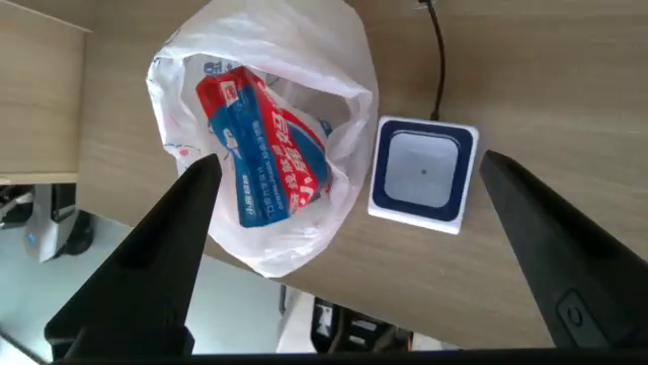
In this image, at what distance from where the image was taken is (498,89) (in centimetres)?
34.0

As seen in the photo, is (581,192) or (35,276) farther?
(35,276)

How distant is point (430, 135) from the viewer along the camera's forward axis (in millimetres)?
313

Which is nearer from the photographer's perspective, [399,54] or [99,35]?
[399,54]

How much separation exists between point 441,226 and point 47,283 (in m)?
2.369

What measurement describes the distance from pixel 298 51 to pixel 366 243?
0.748 feet

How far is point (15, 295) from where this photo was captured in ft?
6.548

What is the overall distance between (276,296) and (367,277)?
1002 mm

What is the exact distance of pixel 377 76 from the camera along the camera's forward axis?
39.1 cm

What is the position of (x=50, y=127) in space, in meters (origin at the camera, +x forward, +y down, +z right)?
(0.576, -0.093, -0.483)

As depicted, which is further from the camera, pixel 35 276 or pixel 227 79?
pixel 35 276

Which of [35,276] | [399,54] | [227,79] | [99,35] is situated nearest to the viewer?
[227,79]

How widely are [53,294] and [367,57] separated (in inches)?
90.93

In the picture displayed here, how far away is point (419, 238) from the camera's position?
0.373 metres

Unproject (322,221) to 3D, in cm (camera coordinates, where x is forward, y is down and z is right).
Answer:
(34.5, 4.3, -0.2)

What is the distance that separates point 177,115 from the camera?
390 millimetres

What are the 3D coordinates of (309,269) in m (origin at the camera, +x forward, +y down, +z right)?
(0.429, 0.115, -0.020)

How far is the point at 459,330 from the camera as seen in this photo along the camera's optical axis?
35.7 cm

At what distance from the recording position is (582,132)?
0.312 meters

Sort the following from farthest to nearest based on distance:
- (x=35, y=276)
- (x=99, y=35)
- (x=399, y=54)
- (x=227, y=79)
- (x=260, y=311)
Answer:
(x=35, y=276), (x=260, y=311), (x=99, y=35), (x=399, y=54), (x=227, y=79)

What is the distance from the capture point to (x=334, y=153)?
35.1 centimetres

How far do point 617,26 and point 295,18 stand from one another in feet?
0.964

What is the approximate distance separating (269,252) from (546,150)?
0.298m
